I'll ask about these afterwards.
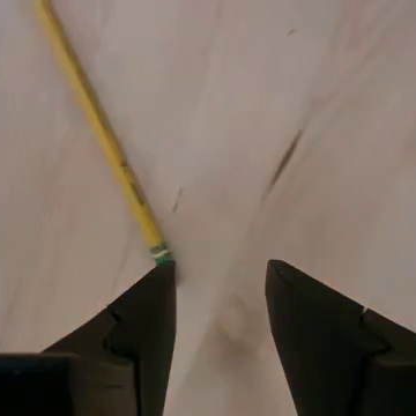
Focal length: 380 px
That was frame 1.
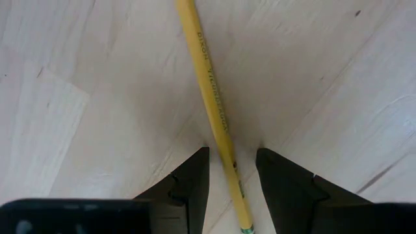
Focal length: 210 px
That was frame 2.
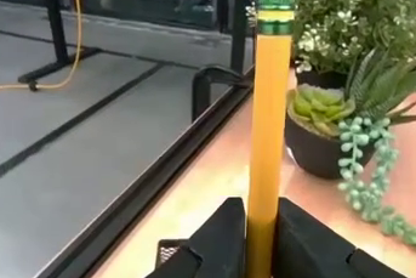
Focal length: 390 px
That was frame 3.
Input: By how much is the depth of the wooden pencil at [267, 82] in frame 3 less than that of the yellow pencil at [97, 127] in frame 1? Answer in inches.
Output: 3.4 in
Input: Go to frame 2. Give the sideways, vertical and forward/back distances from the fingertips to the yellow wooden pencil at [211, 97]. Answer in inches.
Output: 0.4 in to the left, then 1.3 in up, then 0.3 in back
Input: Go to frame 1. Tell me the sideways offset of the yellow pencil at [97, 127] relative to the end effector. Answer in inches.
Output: 1.8 in to the left
